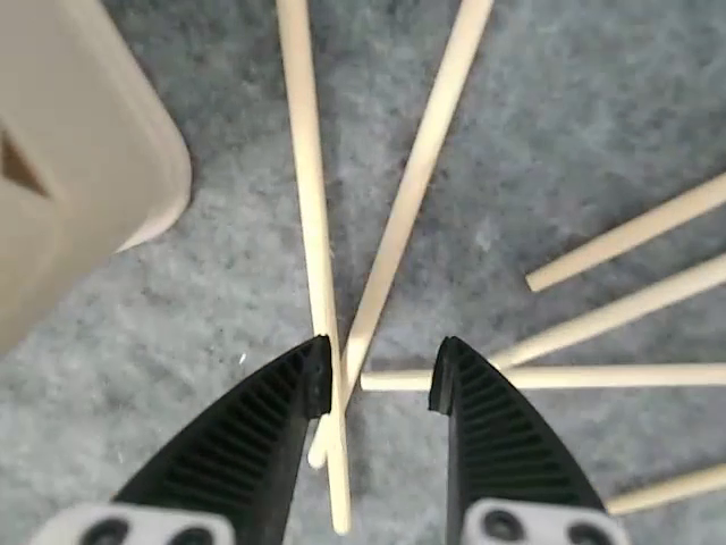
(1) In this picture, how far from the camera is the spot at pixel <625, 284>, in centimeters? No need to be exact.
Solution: 13
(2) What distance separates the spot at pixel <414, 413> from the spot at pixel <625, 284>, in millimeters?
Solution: 69
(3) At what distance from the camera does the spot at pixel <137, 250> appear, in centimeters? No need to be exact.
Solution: 13
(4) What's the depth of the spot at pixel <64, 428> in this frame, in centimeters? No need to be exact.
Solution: 16
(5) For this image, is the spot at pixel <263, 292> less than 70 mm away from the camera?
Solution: no
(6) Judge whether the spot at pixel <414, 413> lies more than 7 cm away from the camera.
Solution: yes
